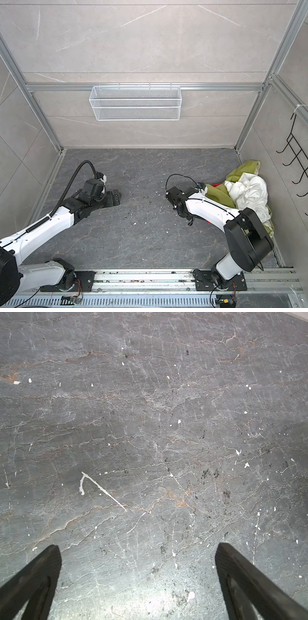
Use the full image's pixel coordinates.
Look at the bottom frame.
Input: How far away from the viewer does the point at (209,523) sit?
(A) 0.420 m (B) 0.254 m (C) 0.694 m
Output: (B)
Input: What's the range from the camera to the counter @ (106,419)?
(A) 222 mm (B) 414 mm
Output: (A)
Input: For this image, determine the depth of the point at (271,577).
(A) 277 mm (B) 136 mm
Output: (A)
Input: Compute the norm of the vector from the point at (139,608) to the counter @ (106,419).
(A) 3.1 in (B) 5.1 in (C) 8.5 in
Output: (C)
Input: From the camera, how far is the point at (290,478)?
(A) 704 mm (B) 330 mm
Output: (B)
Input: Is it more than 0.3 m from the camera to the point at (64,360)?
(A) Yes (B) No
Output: (B)
